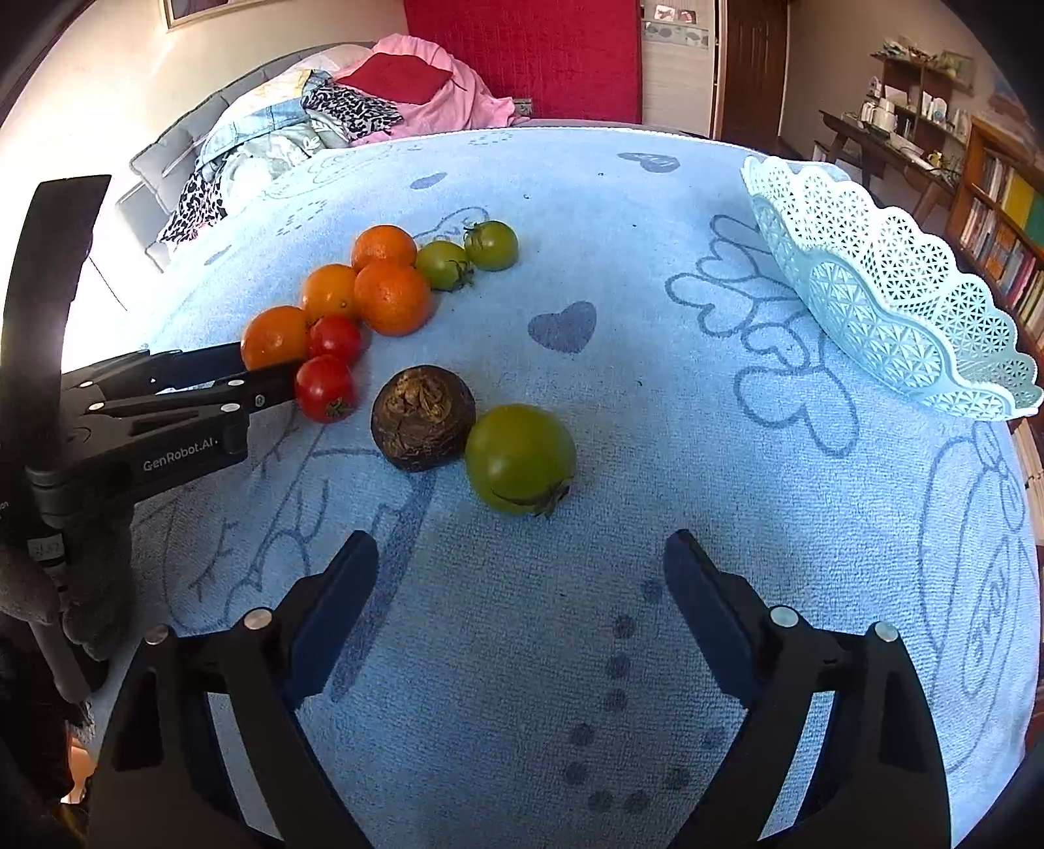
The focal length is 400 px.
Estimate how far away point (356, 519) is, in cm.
13.7
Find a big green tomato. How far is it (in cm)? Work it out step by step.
Location: (521, 458)
Endpoints: (464, 459), (576, 459)
Apparent size = 576 - 464 = 112 px
Real size ≈ 3.4 cm
Distance = focal length × real size / apparent size = 400 × 3.4 / 112 = 12.1 cm
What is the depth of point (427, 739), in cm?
9.2
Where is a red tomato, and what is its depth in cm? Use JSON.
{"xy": [325, 389], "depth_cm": 14.7}
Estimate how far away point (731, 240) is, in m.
0.218
